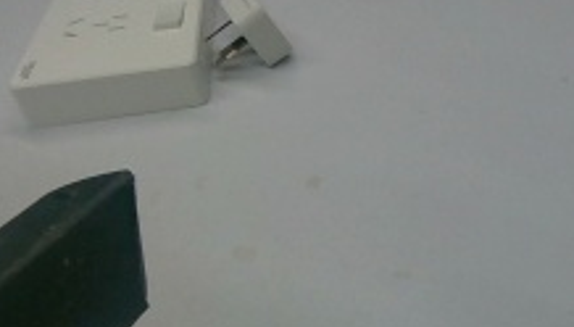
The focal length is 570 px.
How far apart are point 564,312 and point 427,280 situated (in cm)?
4.6

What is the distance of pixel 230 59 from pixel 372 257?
14.4cm

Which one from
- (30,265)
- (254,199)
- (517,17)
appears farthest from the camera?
(517,17)

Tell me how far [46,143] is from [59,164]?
0.020m

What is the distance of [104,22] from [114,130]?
2.65 inches

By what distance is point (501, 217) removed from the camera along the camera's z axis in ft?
0.688

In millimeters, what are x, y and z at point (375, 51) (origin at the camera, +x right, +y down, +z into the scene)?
(48, -61, 306)

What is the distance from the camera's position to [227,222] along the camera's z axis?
22.9 centimetres

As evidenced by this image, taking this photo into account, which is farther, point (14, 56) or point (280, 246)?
point (14, 56)

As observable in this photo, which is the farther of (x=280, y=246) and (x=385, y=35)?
(x=385, y=35)

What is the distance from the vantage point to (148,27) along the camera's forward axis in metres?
0.304

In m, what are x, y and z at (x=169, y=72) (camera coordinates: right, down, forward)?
(-0.054, -0.043, 0.276)

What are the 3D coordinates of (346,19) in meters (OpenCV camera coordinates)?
(0.035, -0.084, 0.333)

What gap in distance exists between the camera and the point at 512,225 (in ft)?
0.676

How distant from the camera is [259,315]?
0.196m

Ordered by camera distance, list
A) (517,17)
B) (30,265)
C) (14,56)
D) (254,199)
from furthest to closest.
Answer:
(14,56)
(517,17)
(254,199)
(30,265)

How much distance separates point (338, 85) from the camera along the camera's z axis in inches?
11.25

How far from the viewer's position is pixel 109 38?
30.0 centimetres

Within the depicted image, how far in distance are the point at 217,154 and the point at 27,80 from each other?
9.6 cm

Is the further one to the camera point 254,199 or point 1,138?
point 1,138

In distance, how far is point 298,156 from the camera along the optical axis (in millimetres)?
251

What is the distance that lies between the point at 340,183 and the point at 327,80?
74 millimetres

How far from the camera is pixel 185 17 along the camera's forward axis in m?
0.307
